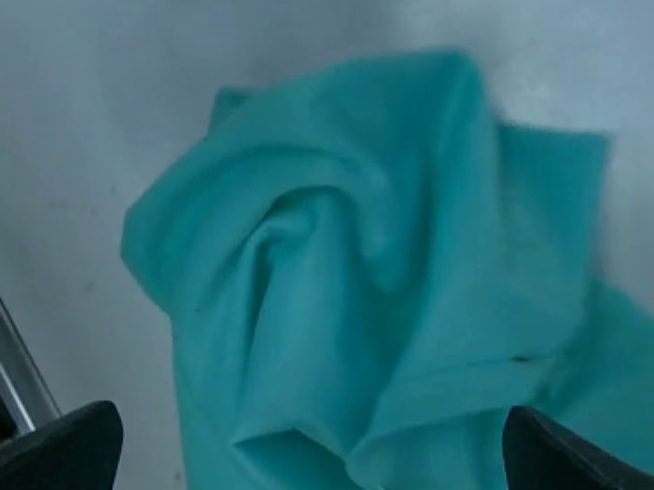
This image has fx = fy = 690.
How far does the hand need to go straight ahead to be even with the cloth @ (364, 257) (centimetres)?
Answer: ~8 cm
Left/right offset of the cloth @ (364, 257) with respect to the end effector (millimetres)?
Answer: right 14 mm
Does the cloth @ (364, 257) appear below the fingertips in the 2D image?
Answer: no
